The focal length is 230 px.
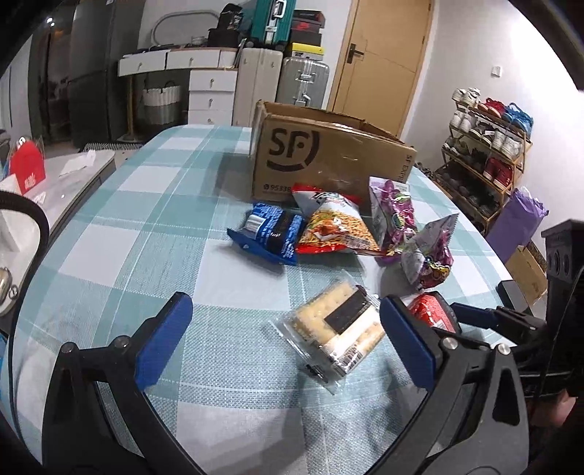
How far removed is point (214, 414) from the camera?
0.097 metres

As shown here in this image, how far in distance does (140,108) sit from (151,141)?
157.2cm

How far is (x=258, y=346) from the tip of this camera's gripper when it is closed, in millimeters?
53

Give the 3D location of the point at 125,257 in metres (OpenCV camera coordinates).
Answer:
(-0.151, 0.027, 0.169)

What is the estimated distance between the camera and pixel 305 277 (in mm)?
199

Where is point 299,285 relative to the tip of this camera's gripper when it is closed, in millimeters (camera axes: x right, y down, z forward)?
(12, 14, 60)

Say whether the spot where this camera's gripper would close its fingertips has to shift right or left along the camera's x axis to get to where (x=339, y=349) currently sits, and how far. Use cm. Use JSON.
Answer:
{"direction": "right", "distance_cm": 3.6}

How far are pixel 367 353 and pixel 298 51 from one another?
1.901 meters

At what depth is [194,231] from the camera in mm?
216

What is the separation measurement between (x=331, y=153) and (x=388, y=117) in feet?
8.058

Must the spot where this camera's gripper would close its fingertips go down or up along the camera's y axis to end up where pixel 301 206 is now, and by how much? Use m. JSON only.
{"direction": "up", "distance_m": 0.060}

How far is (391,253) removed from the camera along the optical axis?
0.222 metres

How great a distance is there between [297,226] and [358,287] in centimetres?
8.0

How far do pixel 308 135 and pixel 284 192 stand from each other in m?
0.075

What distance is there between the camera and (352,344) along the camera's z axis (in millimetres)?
138

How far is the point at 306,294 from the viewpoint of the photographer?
185 millimetres

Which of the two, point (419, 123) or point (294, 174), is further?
point (419, 123)

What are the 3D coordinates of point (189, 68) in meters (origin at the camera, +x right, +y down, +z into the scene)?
(-0.706, -1.167, 1.204)

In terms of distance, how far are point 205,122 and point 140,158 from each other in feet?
4.764

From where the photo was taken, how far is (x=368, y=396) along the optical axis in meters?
0.120

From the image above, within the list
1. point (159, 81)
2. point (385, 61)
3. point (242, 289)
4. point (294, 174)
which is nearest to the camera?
point (242, 289)

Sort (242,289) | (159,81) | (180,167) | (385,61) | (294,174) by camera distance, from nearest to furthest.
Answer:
(242,289) → (294,174) → (180,167) → (159,81) → (385,61)

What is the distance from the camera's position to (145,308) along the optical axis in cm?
14.0

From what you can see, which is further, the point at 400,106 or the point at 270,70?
the point at 400,106

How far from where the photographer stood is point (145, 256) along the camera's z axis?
0.580 ft

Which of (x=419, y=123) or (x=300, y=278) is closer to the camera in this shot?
(x=300, y=278)

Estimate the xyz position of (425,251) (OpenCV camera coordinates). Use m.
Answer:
(0.138, 0.022, 0.192)
